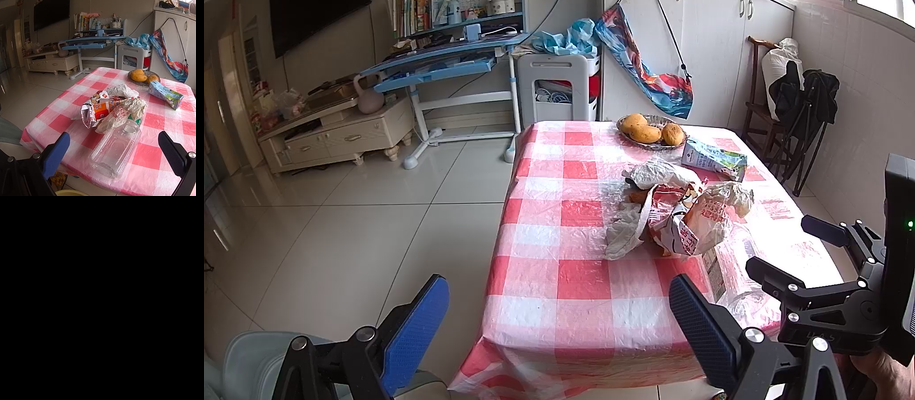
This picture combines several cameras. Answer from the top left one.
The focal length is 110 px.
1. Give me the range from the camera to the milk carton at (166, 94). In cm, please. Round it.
The camera sees the milk carton at (166, 94) at a depth of 29 cm.
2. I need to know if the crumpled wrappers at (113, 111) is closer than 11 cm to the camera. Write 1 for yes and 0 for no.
0
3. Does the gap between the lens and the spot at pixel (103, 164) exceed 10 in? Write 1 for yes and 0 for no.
0
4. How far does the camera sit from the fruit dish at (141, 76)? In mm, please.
The fruit dish at (141, 76) is at a depth of 407 mm.
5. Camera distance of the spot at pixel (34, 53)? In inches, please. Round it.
From where the picture was taken, the spot at pixel (34, 53) is about 76 in away.
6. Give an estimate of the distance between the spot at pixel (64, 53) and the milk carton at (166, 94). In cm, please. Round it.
The direct distance between the spot at pixel (64, 53) and the milk carton at (166, 94) works out to 159 cm.
